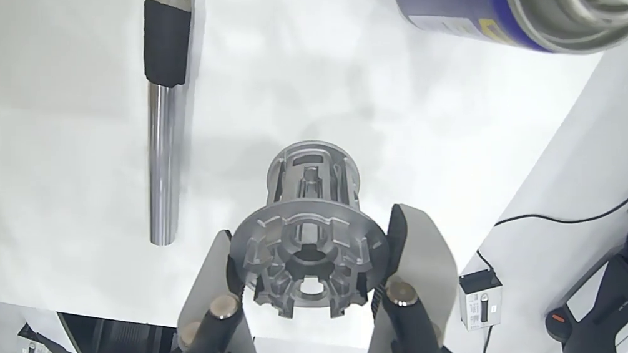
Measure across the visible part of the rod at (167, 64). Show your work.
Actual size: about 1.7 cm
Endpoints: (146, 63), (185, 66)
Size in pixels = sqrt((185 - 146)^2 + (66 - 63)^2) = 39 px
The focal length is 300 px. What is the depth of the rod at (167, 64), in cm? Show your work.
Distance = focal length * actual size / size in pixels = 300 * 1.7 / 39 = 13.1 cm
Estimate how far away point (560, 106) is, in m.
0.164
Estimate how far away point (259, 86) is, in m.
0.155
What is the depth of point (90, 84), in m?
0.150
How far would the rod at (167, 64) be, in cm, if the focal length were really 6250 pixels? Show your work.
Distance = focal length * actual size / size in pixels = 6250 * 1.7 / 39 = 272.4 cm
